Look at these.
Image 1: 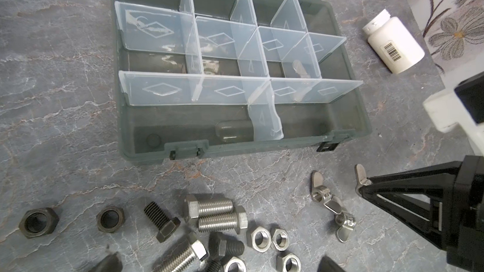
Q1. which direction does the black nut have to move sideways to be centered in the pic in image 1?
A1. right

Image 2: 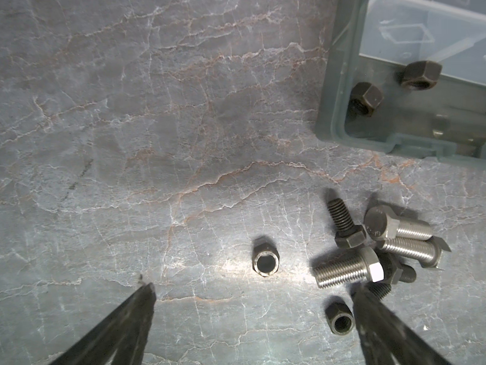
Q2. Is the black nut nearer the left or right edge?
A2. right

